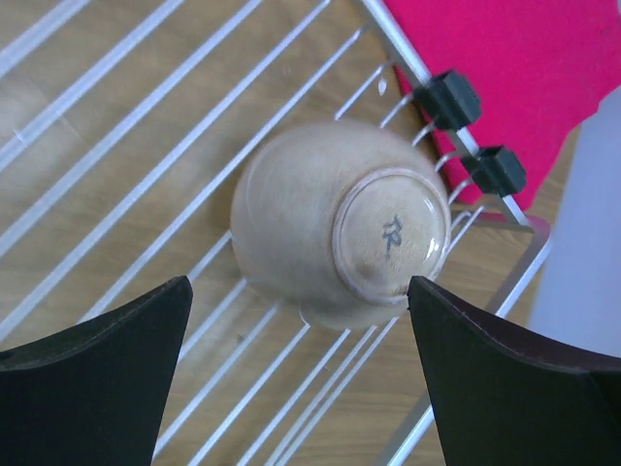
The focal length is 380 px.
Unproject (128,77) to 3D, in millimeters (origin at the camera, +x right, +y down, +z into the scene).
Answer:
(-103, -88, 211)

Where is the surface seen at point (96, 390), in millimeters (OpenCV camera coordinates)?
(-50, 36, 87)

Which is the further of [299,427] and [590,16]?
[590,16]

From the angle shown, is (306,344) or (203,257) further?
(306,344)

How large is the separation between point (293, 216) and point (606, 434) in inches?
4.92

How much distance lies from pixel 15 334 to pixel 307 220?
0.176 m

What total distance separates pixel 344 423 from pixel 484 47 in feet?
1.006

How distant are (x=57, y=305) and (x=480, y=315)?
21.8 cm

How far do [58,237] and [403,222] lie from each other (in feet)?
0.602

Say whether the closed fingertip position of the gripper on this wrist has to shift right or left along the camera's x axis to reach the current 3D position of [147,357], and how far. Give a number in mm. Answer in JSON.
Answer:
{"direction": "left", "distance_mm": 43}

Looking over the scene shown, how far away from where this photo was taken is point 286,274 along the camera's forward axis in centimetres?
17.1

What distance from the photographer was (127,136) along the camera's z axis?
0.702ft

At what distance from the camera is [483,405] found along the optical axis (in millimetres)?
81

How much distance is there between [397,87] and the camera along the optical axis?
278mm

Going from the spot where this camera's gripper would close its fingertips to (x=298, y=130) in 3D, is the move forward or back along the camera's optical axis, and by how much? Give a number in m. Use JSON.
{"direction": "forward", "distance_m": 0.034}

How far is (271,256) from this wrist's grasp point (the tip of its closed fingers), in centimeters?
2.9

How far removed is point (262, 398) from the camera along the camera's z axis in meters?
0.266

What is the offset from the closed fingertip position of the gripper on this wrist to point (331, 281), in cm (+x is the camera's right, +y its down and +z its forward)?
(1.4, 0.0, 1.1)

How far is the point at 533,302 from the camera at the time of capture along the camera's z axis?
367 millimetres

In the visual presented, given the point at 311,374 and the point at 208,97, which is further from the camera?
the point at 311,374

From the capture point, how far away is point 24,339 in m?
0.206

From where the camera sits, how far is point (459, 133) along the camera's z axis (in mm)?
218

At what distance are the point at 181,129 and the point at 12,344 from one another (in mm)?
150

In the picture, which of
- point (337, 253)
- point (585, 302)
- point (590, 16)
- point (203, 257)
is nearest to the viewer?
point (337, 253)

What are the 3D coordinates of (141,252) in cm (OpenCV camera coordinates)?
(-10.2, 1.1, 22.4)

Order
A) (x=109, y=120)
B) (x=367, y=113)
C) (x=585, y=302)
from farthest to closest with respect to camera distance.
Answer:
1. (x=585, y=302)
2. (x=367, y=113)
3. (x=109, y=120)

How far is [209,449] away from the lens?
25.5 cm
